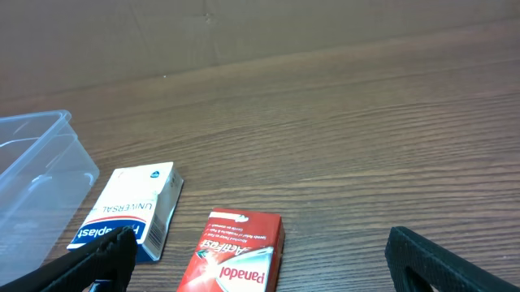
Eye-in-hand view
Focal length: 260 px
Prompt: Going by the photo, to move the red Panadol box at (236, 253) to where the white-blue box at (129, 212) is, would you go right or left?
Response: Left

Prompt: Should the gripper move down or up in the image to stay away from the red Panadol box at (236, 253)?
Response: Up

